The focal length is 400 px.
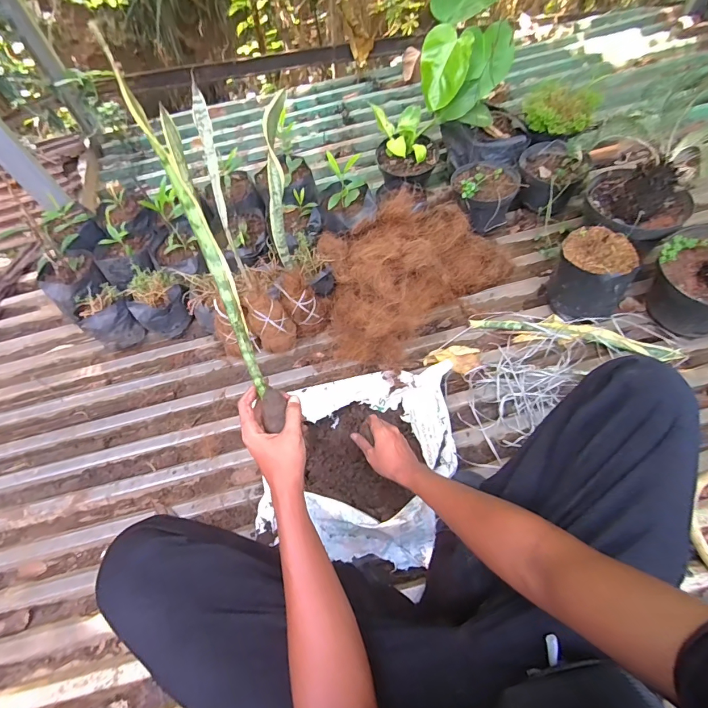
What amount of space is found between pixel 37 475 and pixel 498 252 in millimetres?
1209

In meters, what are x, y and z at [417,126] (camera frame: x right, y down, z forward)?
(0.165, -0.592, 1.044)

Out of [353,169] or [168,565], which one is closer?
[168,565]

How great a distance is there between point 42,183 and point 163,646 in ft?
3.996

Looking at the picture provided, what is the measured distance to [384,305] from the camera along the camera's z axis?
92.9 centimetres

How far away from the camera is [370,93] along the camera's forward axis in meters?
1.472

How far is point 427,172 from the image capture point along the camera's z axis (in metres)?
1.103

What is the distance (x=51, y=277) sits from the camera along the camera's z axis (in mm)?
1018

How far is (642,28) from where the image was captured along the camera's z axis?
146.4 cm

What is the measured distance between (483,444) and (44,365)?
3.671 feet

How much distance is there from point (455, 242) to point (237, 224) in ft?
1.807

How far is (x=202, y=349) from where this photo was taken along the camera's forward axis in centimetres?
103.8

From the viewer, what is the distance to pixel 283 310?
0.941 meters

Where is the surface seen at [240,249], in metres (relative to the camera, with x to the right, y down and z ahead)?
(-0.282, -0.260, 0.992)

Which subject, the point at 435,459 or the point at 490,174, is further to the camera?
the point at 490,174

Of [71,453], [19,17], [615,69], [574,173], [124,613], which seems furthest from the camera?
[615,69]

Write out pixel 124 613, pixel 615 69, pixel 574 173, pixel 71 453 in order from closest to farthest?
pixel 124 613
pixel 71 453
pixel 574 173
pixel 615 69

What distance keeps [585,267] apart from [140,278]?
3.339 feet

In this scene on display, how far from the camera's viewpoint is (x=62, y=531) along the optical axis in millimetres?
841

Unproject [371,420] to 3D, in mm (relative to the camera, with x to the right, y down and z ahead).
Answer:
(32, 120, 721)

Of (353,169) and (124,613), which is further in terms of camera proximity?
(353,169)

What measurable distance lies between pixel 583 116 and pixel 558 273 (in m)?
0.480

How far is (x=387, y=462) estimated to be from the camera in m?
0.659
